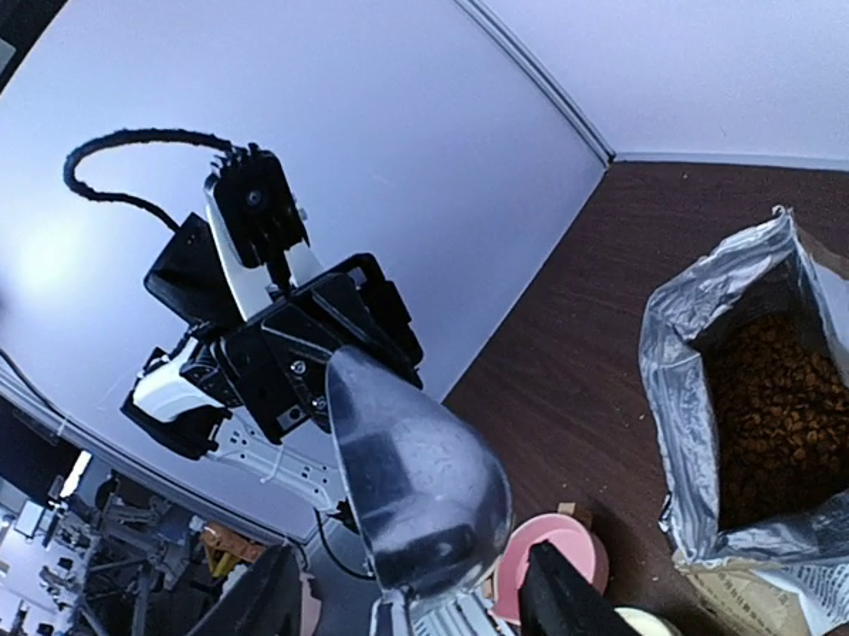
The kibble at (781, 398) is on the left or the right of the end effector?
Right.

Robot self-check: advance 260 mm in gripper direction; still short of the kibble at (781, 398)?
Nope.

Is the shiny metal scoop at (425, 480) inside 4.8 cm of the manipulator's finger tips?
Yep.

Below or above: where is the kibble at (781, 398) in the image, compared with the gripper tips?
Above.

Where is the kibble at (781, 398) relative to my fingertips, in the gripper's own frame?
231 mm to the right; 54 mm down; 126 mm forward.

